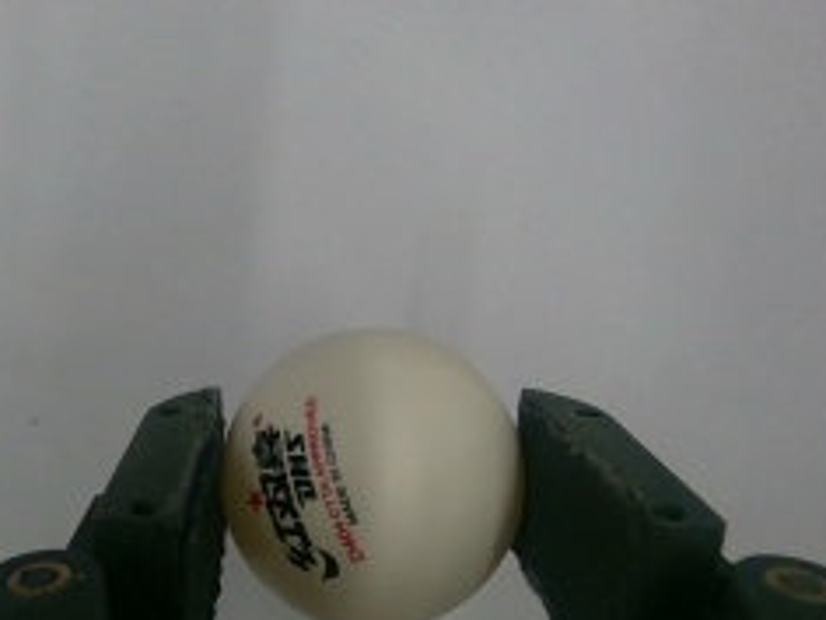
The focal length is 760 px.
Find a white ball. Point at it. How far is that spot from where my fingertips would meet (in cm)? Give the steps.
Where the fingertips would meet: at (369, 453), depth ≈ 11.4 cm
White ball: at (372, 478), depth ≈ 7.9 cm
Forward = object depth - fingertip depth = 7.9 - 11.4 = -3.5 cm
Right of the fingertips ≈ -0.3 cm
Down from the fingertips ≈ 0.0 cm
Straight-line distance = √(forward² + right² + down²) = √((-3.5)² + (-0.3)² + 0.0²) = 3.5 cm
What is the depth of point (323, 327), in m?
0.174
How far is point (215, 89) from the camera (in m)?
0.179
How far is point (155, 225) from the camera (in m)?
0.180
